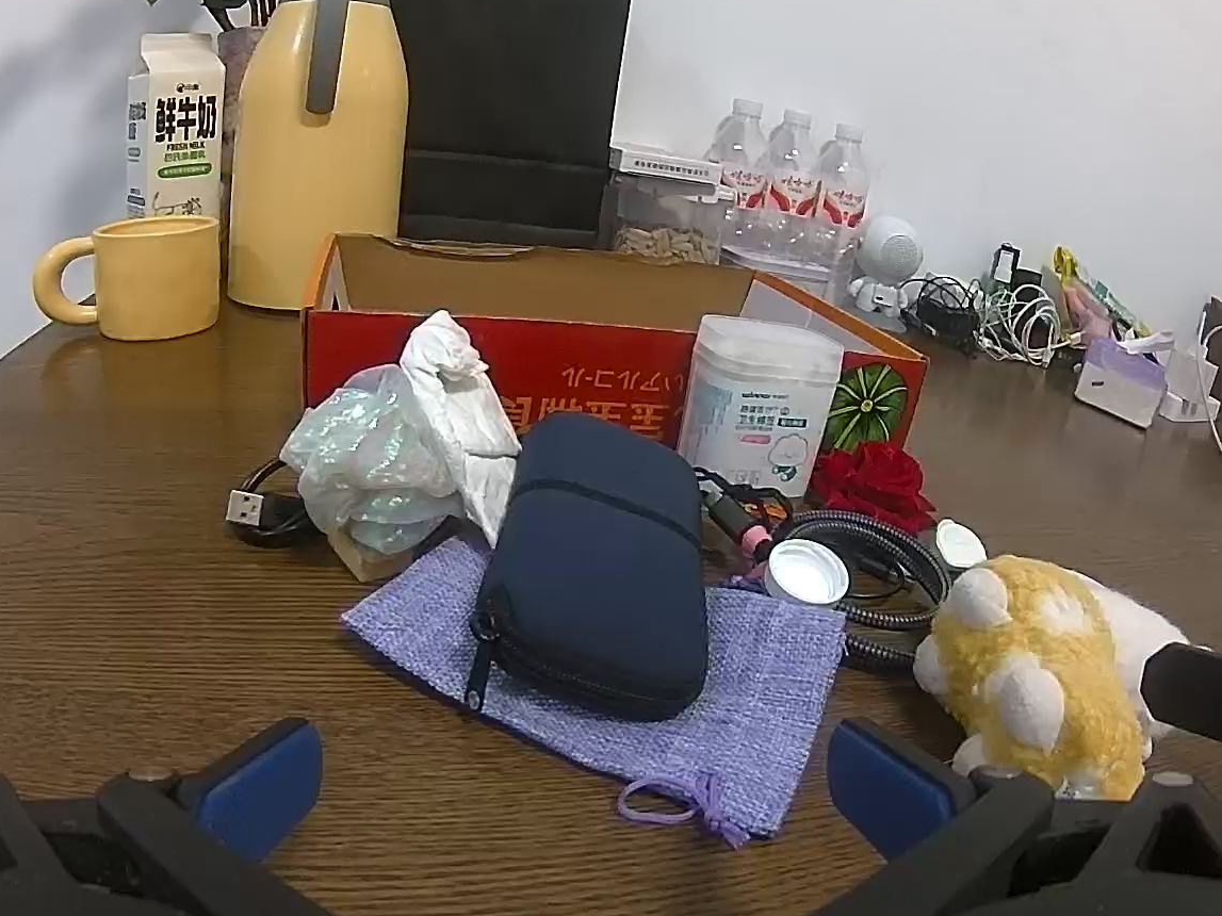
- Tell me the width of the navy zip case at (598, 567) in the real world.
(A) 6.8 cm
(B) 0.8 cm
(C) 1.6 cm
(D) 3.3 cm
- (A) 6.8 cm
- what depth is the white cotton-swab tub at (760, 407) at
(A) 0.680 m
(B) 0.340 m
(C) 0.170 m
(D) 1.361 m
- (B) 0.340 m
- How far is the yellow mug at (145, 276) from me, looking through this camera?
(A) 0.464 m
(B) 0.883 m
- (A) 0.464 m
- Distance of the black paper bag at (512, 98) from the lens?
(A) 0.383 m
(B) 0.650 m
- (B) 0.650 m
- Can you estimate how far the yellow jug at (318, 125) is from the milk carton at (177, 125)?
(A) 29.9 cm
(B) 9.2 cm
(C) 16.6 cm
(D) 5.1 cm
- (C) 16.6 cm
